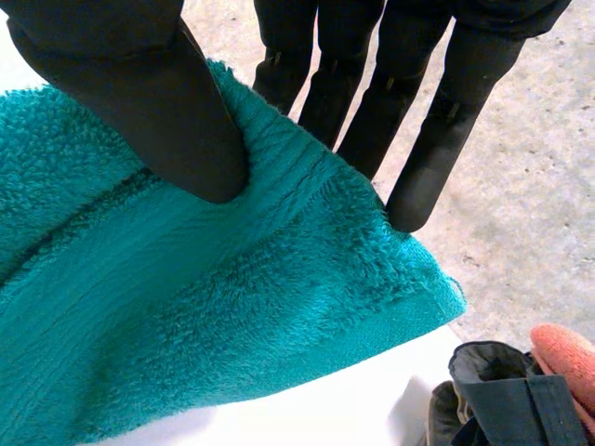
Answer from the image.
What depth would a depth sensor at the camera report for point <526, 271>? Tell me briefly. Approximately 58 centimetres.
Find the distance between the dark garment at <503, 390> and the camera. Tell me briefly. Roughly 23 centimetres.
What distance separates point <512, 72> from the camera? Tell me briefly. Maybe 54 centimetres.
